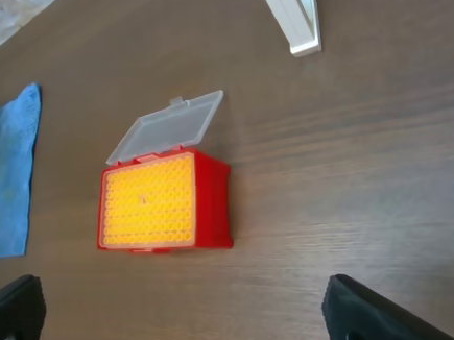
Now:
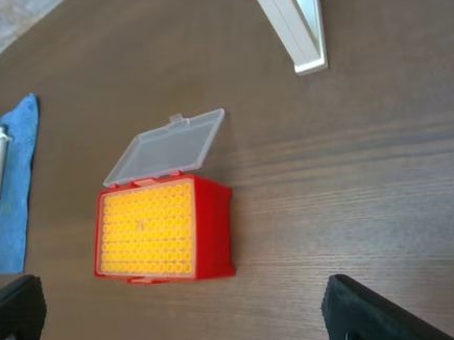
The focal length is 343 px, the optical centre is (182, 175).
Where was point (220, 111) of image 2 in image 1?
[219, 92]
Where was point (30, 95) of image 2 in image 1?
[32, 84]
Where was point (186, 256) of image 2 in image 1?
[186, 225]
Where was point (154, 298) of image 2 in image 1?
[155, 273]
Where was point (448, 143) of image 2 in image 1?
[433, 115]
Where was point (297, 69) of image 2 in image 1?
[293, 50]
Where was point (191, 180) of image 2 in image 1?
[191, 154]
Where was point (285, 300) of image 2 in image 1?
[280, 268]
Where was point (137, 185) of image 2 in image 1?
[138, 161]
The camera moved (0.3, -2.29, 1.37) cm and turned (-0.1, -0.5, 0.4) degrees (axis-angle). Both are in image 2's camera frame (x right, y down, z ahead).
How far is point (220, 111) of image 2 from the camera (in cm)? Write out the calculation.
Match in image 1: (219, 92)
Lens distortion: small
Without the rotation = (219, 92) rotated by (0.1, 0.5, -0.4) degrees = (221, 91)
Shift in y = 91 - 111 = -20 px
Pixels from centre = 91 - 175 = -84 px
Depth = (focal length * move down - pixels from centre * move ahead) / shift = (343 * (-2.29) - (-84) * 1.37) / (-20) = (-785.47 - (-115.08)) / (-20) = -670.39 / (-20) = 33.5 cm
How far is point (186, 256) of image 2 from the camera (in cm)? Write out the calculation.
Match in image 1: (186, 225)
Lens distortion: small
Without the rotation = (186, 225) rotated by (0.1, 0.5, -0.4) degrees = (189, 224)
Shift in y = 224 - 256 = -32 px
Pixels from centre = 224 - 175 = 49 px
Depth = (focal length * move down - pixels from centre * move ahead) / shift = (343 * (-2.29) - 49 * 1.37) / (-32) = (-785.47 - 67.13) / (-32) = -852.6 / (-32) = 26.6 cm
